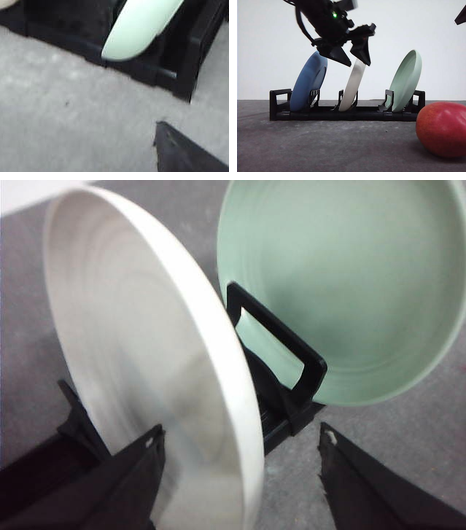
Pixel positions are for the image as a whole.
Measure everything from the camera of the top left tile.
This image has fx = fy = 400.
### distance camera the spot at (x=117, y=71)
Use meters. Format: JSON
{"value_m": 0.378}

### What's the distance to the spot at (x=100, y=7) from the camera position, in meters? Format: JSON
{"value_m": 0.420}

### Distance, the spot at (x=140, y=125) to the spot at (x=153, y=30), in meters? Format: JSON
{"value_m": 0.103}

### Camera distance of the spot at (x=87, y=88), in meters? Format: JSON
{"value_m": 0.369}

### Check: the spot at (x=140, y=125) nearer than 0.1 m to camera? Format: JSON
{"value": false}

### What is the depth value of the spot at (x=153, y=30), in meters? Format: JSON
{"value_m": 0.269}

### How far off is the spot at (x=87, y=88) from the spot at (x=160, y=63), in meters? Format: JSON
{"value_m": 0.070}

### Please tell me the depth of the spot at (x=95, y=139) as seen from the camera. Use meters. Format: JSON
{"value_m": 0.338}

